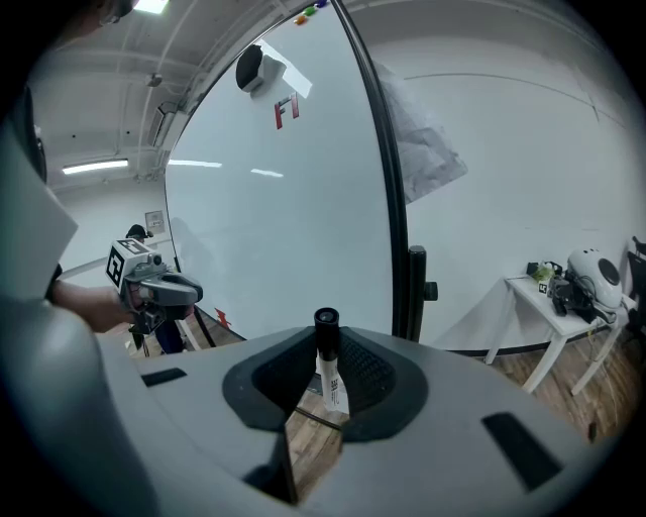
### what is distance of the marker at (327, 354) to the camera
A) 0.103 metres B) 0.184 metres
A

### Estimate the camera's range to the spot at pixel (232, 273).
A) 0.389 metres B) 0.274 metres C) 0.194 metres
A

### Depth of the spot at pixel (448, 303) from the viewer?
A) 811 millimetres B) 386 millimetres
B

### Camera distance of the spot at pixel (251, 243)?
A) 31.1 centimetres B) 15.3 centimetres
A

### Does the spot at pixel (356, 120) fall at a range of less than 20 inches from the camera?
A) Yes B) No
A

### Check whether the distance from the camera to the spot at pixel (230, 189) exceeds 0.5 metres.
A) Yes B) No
B

